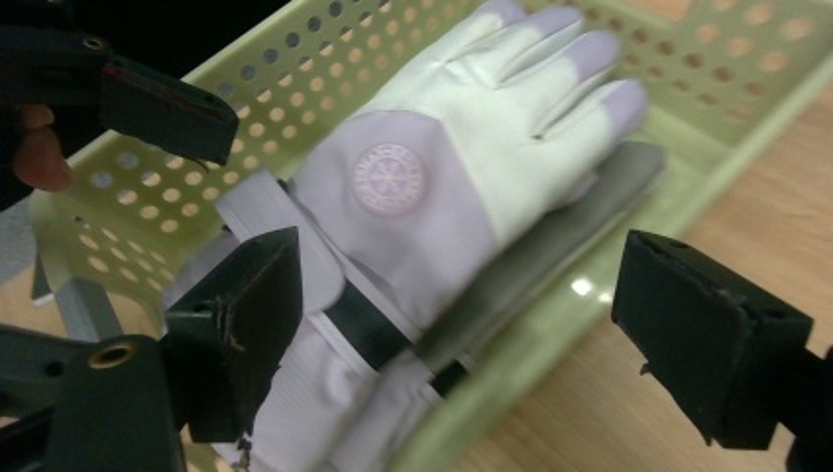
The vertical direction in the picture that takes the round embossed badge to the pale green perforated basket at pixel (733, 63) is up.
Which way the round embossed badge moves to reach the pale green perforated basket at pixel (733, 63), left or right in the image: right.
